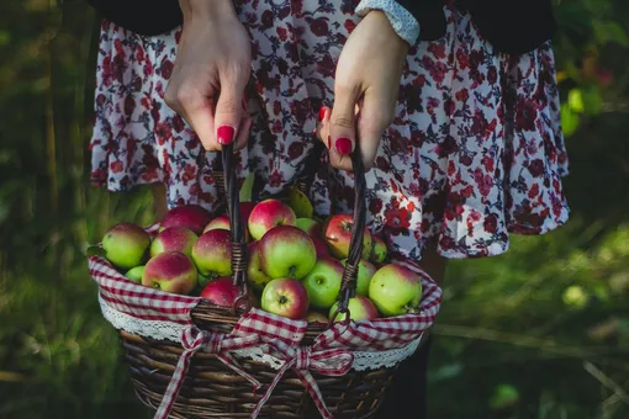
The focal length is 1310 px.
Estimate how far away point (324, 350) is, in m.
1.315
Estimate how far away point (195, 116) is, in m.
1.420
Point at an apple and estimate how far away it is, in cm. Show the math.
Location: (286, 253)
Edge pixels: (258, 242), (315, 263)
Size in the image = sqrt((315 - 258)^2 + (263 - 242)^2) = 61 px
Actual size: about 6.5 cm
Distance = focal length * actual size / size in the image = 1310 * 6.5 / 61 = 139.6 cm
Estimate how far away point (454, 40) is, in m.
1.486
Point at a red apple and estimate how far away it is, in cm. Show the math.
Location: (225, 293)
Edge pixels: (204, 287), (257, 302)
Size in the image = sqrt((257 - 204)^2 + (302 - 287)^2) = 55 px
Actual size: about 5.8 cm
Distance = focal length * actual size / size in the image = 1310 * 5.8 / 55 = 138.1 cm
